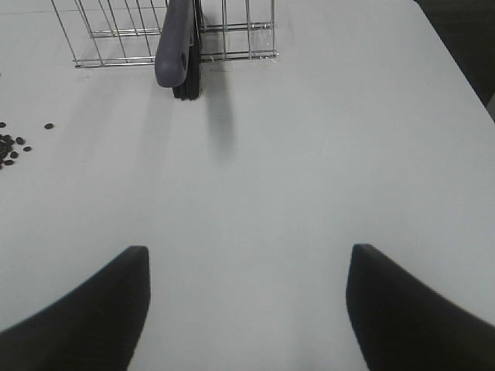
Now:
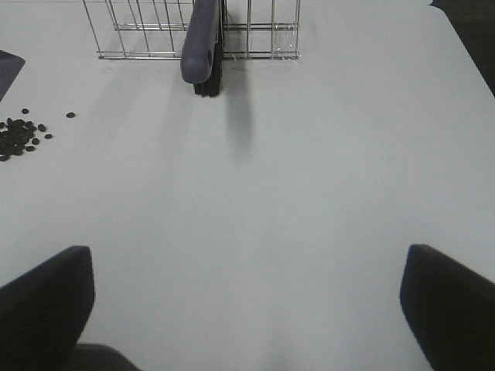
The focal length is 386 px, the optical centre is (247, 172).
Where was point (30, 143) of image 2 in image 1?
[9, 157]
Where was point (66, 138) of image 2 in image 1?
[46, 149]
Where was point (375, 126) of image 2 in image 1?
[355, 120]
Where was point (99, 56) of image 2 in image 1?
[75, 65]
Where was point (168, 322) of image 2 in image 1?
[158, 329]
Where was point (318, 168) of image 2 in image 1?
[300, 165]
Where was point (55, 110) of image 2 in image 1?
[34, 122]
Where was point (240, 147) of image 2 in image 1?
[222, 148]
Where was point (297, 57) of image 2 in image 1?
[275, 56]
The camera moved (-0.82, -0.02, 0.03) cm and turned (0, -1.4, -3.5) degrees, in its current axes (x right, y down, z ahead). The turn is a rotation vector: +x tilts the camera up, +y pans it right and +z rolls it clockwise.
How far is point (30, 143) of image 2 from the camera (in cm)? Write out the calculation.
In image 1: (9, 157)
Lens distortion: small
Without the rotation = (9, 157) rotated by (0, 1.4, 3.5) degrees = (23, 143)
Shift in x = 23 - 30 = -7 px, too small to triangulate
Depth by eye: about 47.5 cm
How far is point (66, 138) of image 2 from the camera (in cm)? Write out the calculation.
In image 1: (46, 149)
Lens distortion: small
Without the rotation = (46, 149) rotated by (0, 1.4, 3.5) degrees = (60, 137)
Shift in x = 60 - 66 = -6 px, too small to triangulate
Depth by eye: about 47.9 cm
